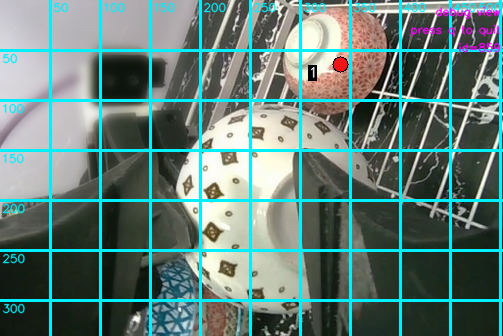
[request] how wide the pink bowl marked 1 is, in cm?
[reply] 9.6 centimeters.
